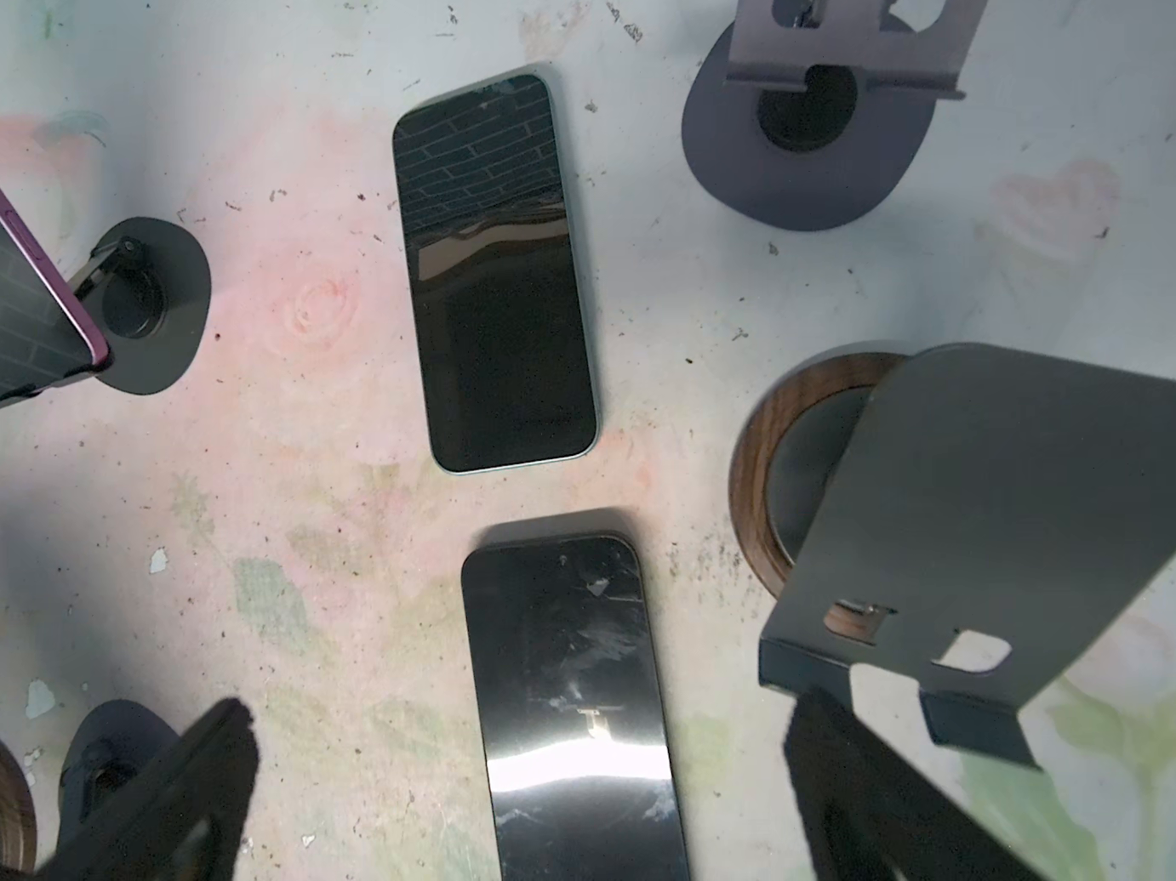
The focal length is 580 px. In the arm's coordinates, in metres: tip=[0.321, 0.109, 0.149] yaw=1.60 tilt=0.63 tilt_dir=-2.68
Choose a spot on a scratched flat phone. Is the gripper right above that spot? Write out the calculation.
Scratched flat phone: at (573, 700)
Spot straight below the gripper: (605, 572)
Offset right in the image ≈ -0.014 m
Offset up in the image ≈ -0.046 m
Image right, in the arm's axes = (cos(yaw), sin(yaw)) = (cos(1.60), sin(1.60)) = (-0.029, 1.000)
Image up, in the arm's axes = (-sin(yaw), cos(yaw)) = (-1.000, -0.029)
Move = offset right × image right + offset up × image up = -0.014 × (-0.029, 1.000) + (-0.046) × (-1.000, -0.029) = (0.046, -0.013) m
New position = tip + move = (0.321, 0.109) + (0.046, -0.013) = (0.367, 0.096) m
Distance to move = √(0.046² + (-0.013)²) = 0.048 m
Lined up (within 0.02 m)? 0.048 ≥ 0.02, so no
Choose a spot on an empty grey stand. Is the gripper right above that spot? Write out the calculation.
Empty grey stand: at (815, 151)
Spot straight below the gripper: (605, 572)
Offset right in the image ≈ 0.080 m
Offset up in the image ≈ 0.145 m
Image right, in the arm's axes = (cos(yaw), sin(yaw)) = (cos(1.60), sin(1.60)) = (-0.029, 1.000)
Image up, in the arm's axes = (-sin(yaw), cos(yaw)) = (-1.000, -0.029)
Move = offset right × image right + offset up × image up = 0.080 × (-0.029, 1.000) + 0.145 × (-1.000, -0.029) = (-0.147, 0.076) m
New position = tip + move = (0.321, 0.109) + (-0.147, 0.076) = (0.174, 0.185) m
Distance to move = √((-0.147)² + 0.076²) = 0.165 m
Lined up (within 0.02 m)? 0.165 ≥ 0.02, so no
